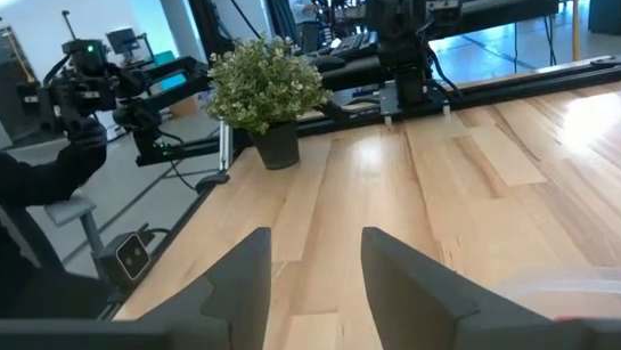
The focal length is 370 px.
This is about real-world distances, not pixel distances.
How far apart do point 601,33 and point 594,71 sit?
185.72 inches

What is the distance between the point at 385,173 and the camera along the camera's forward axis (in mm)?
541

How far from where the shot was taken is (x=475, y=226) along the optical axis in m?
0.388

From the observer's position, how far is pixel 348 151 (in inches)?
25.71

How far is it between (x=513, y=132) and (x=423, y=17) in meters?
0.218

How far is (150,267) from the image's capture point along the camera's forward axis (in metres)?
0.446

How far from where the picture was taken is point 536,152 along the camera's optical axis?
49.9cm

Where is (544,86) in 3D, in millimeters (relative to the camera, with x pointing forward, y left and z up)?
(689, -421, 160)

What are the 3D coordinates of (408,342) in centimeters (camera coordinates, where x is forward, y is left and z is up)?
(7.7, -2.0, -3.4)

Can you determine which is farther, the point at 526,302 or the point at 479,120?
the point at 479,120

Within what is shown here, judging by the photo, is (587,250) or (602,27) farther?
(602,27)

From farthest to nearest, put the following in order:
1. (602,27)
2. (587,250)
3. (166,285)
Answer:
(602,27), (166,285), (587,250)

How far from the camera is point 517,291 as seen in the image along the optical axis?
30.1 centimetres

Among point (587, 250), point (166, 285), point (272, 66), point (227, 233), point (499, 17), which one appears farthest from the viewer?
point (499, 17)

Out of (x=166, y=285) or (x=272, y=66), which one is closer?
(x=166, y=285)

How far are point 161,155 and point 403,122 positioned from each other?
55.4 centimetres

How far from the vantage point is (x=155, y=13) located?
4929mm

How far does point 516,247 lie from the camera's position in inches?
13.62

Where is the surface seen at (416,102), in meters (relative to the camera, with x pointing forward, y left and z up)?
(0.732, -0.205, 0.142)

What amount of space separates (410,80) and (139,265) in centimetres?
56.5

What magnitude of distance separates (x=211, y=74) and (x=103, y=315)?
1.226ft

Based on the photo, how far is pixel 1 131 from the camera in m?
4.642

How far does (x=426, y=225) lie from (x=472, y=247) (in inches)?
2.30
